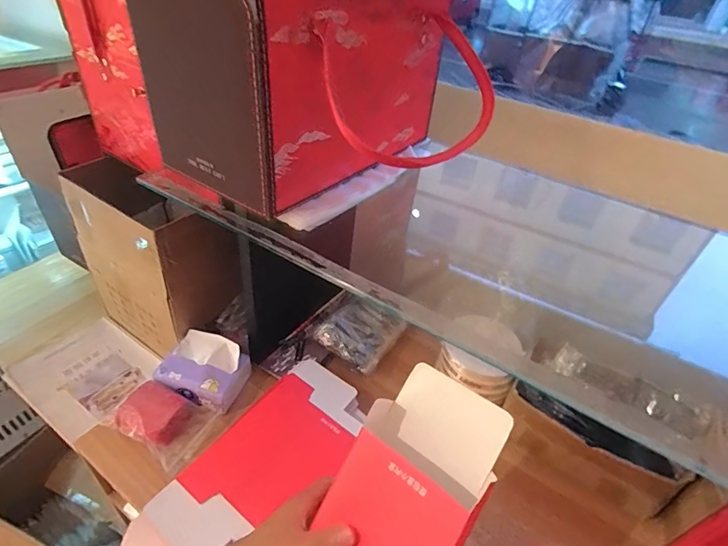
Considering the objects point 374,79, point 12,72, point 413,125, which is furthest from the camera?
point 12,72

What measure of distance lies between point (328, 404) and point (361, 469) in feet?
1.161

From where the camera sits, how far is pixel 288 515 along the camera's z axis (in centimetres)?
37.4

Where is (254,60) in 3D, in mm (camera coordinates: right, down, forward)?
(-93, -179, 347)

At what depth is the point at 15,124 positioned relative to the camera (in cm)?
84.8

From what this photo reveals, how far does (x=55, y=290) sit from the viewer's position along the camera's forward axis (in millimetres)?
963

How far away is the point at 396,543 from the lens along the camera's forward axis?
32.0 cm

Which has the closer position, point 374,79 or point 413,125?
point 374,79

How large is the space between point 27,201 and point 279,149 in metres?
1.216

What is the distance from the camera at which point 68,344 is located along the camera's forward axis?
2.763 ft

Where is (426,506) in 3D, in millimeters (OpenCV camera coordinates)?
(49, 182, 320)

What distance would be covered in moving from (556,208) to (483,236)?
12.3cm

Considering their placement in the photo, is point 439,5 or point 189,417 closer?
point 439,5

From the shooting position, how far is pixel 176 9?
1.479 ft

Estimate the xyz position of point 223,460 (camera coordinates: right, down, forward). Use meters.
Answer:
(-0.203, 0.270, 0.592)

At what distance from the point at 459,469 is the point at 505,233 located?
451 mm

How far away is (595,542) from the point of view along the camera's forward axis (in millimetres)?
624

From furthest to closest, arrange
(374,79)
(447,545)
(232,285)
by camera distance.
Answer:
(232,285) > (374,79) > (447,545)

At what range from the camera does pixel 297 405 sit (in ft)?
2.250

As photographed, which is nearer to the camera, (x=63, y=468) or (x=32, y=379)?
(x=32, y=379)

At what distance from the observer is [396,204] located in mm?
677

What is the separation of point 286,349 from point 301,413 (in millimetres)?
171

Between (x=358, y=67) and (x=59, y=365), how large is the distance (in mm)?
814
